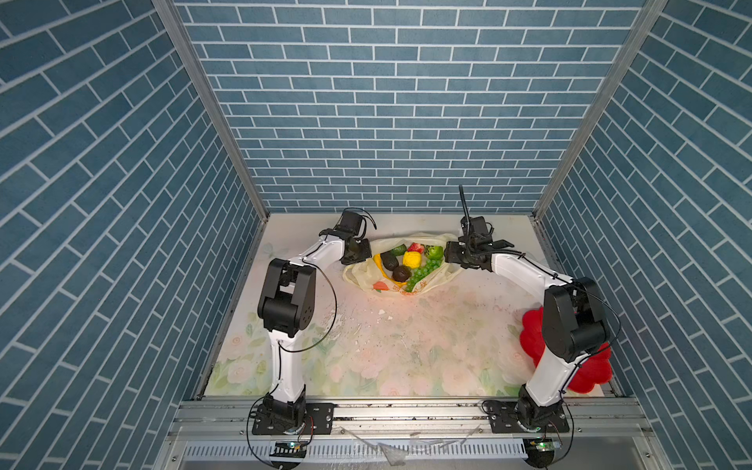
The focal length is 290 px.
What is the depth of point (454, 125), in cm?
96.0
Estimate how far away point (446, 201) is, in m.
1.222
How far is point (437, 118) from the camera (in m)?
0.952
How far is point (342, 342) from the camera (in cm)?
88.9
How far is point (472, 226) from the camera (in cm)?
75.4
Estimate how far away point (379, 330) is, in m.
0.913
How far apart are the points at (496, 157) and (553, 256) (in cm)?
46.9
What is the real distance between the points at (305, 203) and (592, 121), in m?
1.083
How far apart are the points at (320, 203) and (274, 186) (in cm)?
19.1
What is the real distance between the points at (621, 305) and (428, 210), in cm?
72.4
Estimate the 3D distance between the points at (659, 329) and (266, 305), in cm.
91.8
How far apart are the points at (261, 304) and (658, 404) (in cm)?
96.8
